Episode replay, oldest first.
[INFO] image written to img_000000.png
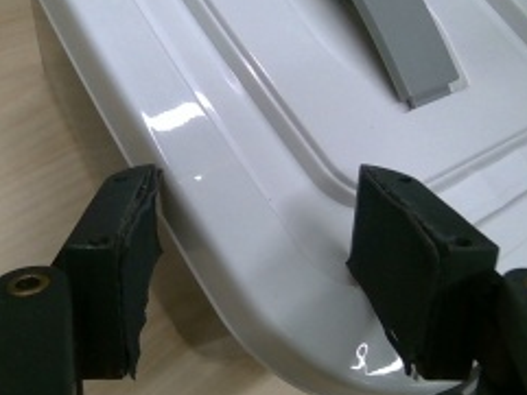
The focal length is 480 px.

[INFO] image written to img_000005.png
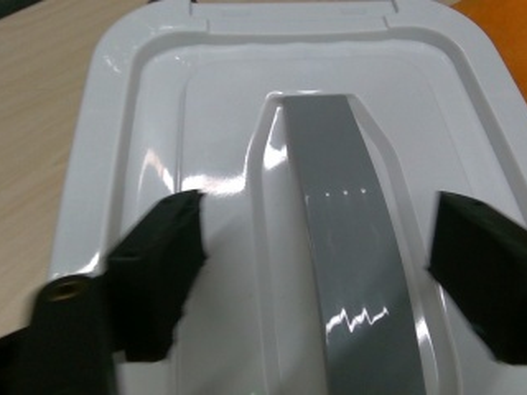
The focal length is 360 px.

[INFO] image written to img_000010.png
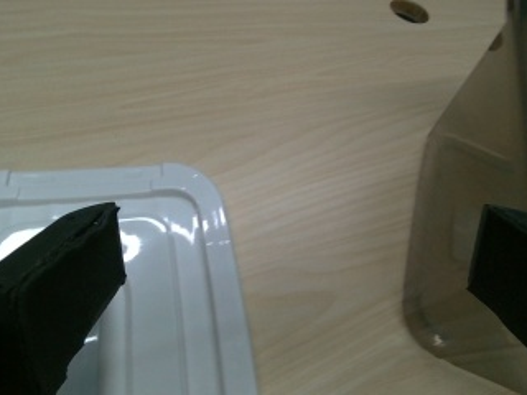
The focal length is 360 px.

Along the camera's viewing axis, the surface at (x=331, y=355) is twenty-one centimetres out.
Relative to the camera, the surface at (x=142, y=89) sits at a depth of twenty-nine centimetres.
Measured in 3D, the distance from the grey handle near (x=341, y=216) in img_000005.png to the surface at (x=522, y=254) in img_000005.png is four centimetres.
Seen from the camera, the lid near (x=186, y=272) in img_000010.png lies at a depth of twenty-one centimetres.
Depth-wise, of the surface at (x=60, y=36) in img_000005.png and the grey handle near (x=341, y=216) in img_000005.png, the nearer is the grey handle near (x=341, y=216) in img_000005.png.
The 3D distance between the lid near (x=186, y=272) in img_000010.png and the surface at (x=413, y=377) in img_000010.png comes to fifteen centimetres.
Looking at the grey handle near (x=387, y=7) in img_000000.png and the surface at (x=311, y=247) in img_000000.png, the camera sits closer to the surface at (x=311, y=247) in img_000000.png.
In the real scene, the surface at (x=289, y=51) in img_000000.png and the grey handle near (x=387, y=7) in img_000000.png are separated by three centimetres, point to point.
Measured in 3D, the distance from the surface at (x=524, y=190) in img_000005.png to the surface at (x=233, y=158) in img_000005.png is ten centimetres.
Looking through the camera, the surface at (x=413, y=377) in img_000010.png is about twenty-one centimetres away.
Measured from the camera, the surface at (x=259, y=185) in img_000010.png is twenty-six centimetres away.
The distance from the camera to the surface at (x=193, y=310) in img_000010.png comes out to twenty-one centimetres.
